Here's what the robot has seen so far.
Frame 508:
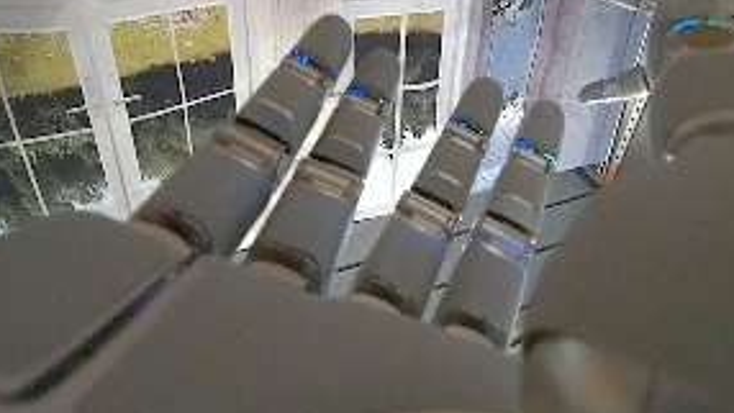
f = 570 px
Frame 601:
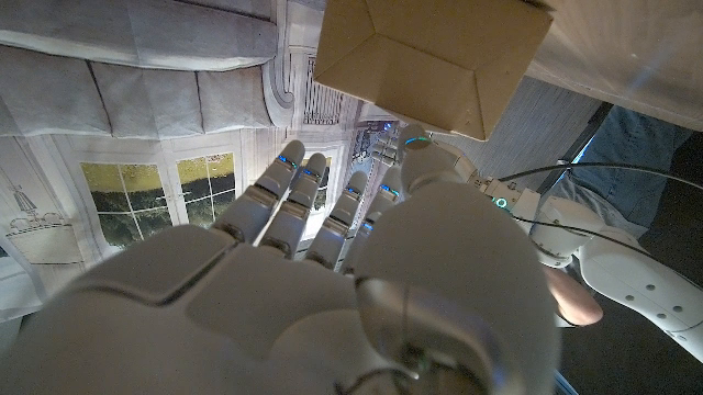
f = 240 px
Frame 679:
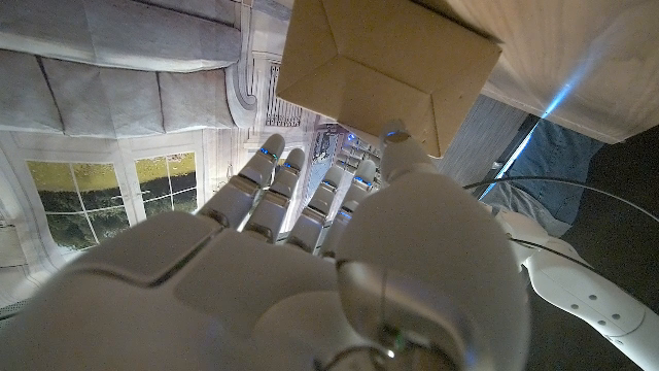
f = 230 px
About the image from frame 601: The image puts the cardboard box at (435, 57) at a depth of 17.3 cm.
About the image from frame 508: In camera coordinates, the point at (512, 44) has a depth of 102.4 cm.
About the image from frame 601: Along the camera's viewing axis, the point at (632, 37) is 15.8 cm out.
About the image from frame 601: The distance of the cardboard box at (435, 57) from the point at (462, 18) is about 2.5 cm.
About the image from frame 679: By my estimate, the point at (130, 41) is 48.4 cm from the camera.
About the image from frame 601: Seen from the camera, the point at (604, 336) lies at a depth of 151.4 cm.
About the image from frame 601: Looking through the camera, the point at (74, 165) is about 56.5 cm away.
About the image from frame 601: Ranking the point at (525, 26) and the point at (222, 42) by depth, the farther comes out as the point at (222, 42).
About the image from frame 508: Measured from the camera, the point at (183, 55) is 80.8 cm away.
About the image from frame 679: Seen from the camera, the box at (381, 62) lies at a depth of 16.5 cm.
